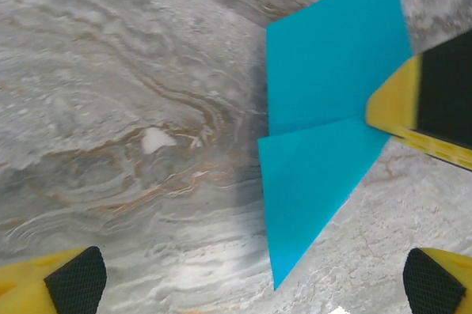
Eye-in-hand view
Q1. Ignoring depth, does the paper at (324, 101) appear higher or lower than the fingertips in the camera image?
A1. Higher.

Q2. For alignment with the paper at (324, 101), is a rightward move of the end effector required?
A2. Yes.

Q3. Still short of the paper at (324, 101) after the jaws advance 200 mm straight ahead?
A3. No.

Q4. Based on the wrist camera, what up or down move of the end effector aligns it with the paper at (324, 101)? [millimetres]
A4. 15 up

